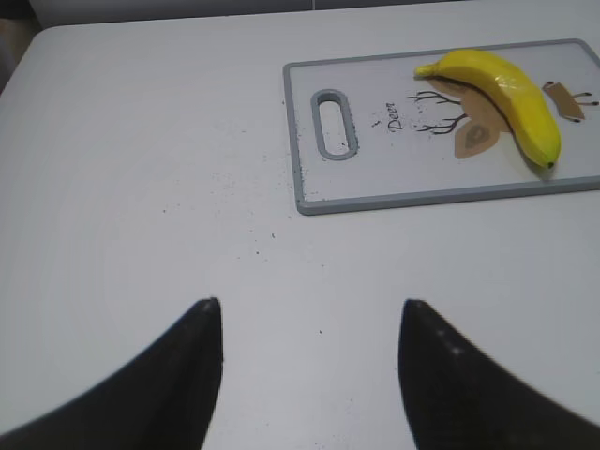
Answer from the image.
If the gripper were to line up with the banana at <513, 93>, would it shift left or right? Right
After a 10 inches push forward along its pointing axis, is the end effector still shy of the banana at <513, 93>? Yes
